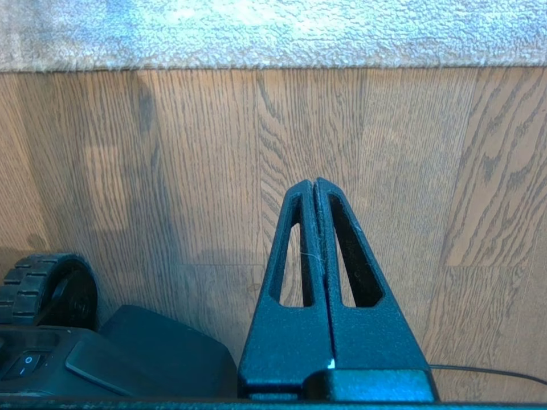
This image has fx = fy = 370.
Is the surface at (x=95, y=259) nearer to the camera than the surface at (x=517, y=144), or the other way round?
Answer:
the surface at (x=517, y=144)
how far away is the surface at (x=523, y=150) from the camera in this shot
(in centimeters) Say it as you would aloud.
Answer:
forty-four centimetres
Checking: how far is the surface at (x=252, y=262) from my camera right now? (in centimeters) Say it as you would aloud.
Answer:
fifty-three centimetres
